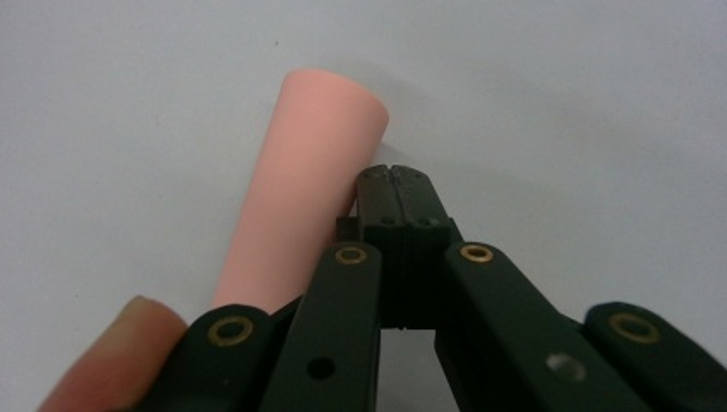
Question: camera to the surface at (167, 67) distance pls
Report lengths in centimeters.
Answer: around 12.6 cm

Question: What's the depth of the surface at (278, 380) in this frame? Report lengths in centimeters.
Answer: around 4.5 cm

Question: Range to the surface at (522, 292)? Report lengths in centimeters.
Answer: around 6.1 cm

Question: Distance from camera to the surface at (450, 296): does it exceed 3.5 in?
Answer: no

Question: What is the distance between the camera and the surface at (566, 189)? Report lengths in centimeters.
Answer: around 11.5 cm

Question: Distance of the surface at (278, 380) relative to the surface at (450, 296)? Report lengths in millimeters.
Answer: around 37 mm

